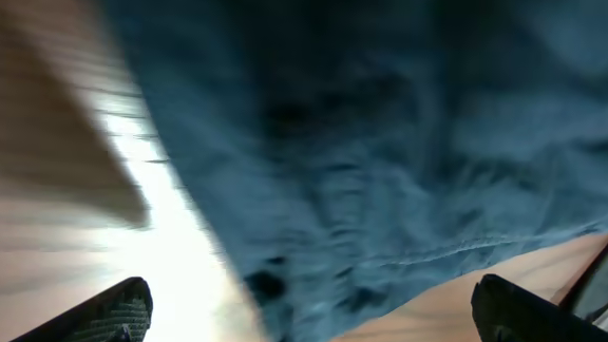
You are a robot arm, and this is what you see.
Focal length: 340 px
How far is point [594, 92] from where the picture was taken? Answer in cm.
Looks like 14.2 cm.

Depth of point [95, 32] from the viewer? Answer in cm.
It's roughly 7.4 cm from the lens.

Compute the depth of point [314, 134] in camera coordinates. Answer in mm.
About 108 mm.

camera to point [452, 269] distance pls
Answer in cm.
About 18.8 cm from the camera.

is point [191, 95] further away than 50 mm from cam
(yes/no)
yes

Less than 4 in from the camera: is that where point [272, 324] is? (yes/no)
no

